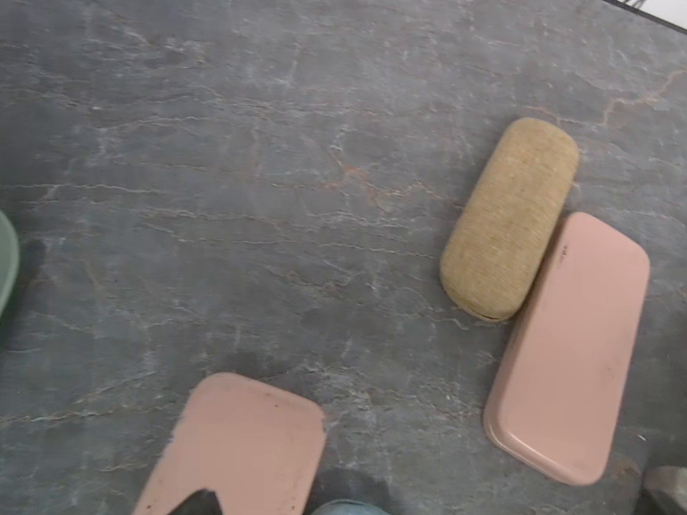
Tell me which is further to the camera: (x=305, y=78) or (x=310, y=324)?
(x=305, y=78)

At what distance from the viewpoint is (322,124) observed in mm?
334

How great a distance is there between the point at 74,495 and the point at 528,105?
383 mm

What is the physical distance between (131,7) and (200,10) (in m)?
0.044

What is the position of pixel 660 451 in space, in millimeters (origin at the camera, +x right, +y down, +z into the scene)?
(210, 121, 264)

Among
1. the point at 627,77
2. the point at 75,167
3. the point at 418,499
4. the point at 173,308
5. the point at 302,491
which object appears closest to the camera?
the point at 302,491

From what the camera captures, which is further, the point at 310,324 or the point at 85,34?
the point at 85,34

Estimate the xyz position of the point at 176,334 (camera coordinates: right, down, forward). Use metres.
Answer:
(-0.088, 0.040, 0.273)

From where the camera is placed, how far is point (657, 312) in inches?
11.85

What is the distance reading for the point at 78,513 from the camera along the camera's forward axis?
9.43 inches

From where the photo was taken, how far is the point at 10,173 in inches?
11.82

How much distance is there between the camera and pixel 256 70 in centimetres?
34.6

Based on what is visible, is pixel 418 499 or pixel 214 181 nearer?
pixel 418 499

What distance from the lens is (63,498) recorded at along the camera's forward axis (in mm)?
242

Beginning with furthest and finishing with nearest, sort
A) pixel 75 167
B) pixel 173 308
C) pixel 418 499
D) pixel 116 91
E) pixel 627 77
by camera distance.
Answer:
pixel 627 77 → pixel 116 91 → pixel 75 167 → pixel 173 308 → pixel 418 499

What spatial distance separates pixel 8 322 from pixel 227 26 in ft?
0.751

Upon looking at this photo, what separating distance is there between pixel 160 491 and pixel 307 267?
5.13 inches

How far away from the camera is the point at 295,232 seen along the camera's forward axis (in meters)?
0.301

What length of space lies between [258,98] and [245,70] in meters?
0.025

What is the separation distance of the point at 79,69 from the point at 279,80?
4.87 inches

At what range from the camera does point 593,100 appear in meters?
0.374

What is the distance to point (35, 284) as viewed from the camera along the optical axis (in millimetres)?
278

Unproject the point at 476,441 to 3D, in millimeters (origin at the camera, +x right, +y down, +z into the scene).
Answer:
(81, 104, 260)
